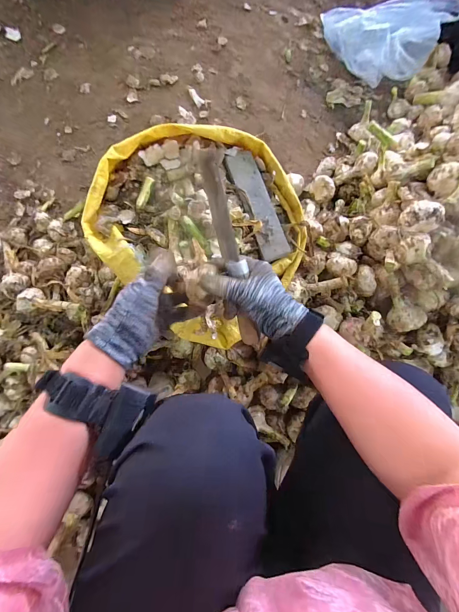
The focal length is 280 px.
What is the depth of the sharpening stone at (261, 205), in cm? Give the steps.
Endpoints: (233, 148), (279, 259)
True span ≈ 20.9 cm
Apparent span = √((279 - 233)² + (259 - 148)²) = 120 px
Depth = focal length × true span / apparent span = 280 × 20.9 / 120 = 48.8 cm
